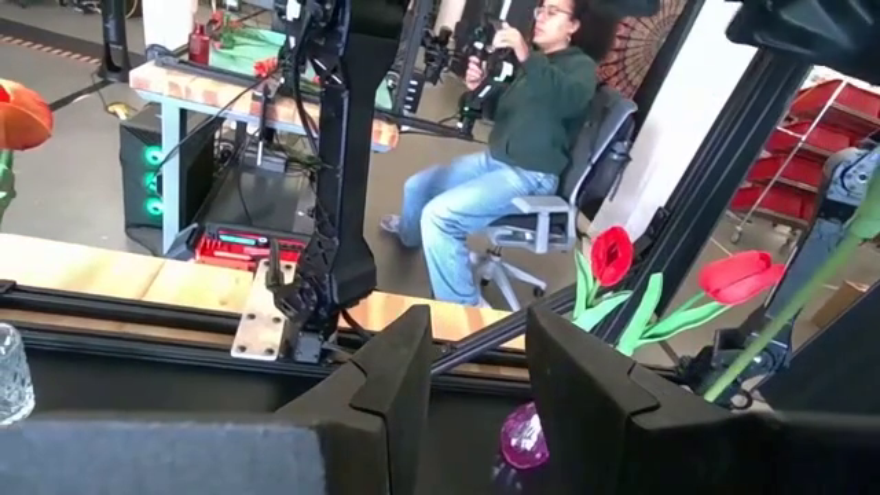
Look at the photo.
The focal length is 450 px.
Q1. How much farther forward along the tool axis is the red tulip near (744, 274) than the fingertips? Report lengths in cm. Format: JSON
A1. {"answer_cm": 18.4}

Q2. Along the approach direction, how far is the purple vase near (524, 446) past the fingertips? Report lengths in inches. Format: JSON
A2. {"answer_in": 11.3}

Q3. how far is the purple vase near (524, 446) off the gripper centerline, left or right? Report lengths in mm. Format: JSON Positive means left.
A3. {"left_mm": -78}

